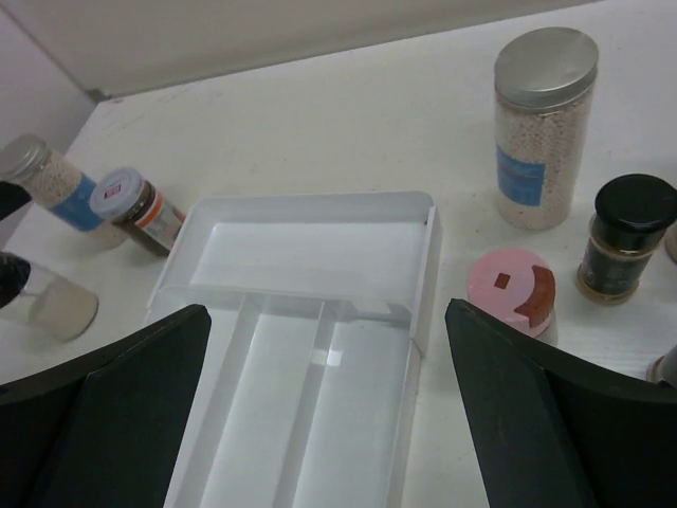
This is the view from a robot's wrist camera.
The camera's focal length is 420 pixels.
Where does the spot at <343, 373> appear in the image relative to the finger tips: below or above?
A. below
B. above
A. below
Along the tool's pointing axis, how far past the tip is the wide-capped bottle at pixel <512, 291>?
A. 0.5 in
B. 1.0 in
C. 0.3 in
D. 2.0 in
D. 2.0 in
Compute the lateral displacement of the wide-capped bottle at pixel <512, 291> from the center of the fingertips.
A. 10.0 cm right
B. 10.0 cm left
A. 10.0 cm right
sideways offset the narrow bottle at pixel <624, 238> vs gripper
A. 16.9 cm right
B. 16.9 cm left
A. 16.9 cm right
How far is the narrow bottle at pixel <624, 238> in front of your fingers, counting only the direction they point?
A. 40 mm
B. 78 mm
B. 78 mm
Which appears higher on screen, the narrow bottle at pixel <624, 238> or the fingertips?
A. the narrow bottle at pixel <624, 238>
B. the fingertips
A. the narrow bottle at pixel <624, 238>
